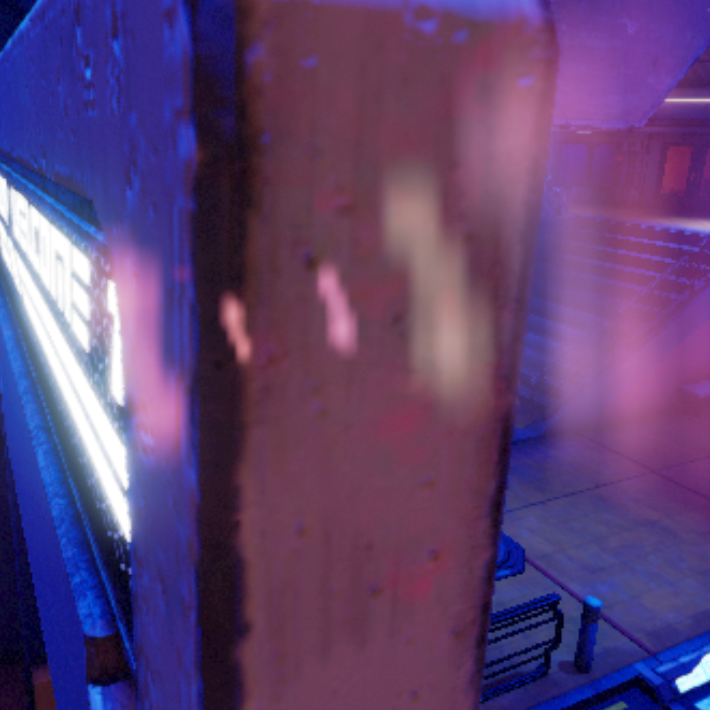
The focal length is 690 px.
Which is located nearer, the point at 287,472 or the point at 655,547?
the point at 287,472

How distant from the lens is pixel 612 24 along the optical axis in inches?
213

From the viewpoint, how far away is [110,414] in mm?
968

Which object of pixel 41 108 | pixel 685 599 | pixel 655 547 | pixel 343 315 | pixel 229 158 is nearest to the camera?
pixel 229 158

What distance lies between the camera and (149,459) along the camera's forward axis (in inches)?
22.8

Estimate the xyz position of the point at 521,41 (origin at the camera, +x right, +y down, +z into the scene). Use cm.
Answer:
(11, -21, 47)

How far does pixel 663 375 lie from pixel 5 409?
1894cm

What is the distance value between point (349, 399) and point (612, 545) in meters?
13.9

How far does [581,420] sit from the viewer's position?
18.0 m

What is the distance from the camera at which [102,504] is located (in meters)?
1.13

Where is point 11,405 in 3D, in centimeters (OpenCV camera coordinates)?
(-125, 18, 238)

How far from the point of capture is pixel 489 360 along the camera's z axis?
0.54m

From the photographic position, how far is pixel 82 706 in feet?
3.81

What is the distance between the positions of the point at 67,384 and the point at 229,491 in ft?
3.43

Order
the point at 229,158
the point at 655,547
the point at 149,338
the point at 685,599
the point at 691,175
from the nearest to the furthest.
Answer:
the point at 229,158
the point at 149,338
the point at 685,599
the point at 655,547
the point at 691,175

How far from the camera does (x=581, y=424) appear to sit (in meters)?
18.1

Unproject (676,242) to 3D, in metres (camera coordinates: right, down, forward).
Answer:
(9.80, -3.57, 22.49)

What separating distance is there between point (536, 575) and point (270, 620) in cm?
1251

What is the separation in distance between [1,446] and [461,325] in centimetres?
914

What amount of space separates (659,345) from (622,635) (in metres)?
9.80

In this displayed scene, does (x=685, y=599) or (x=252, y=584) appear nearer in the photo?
(x=252, y=584)

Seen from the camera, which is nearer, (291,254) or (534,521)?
(291,254)

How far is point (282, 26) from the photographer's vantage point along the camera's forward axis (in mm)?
381
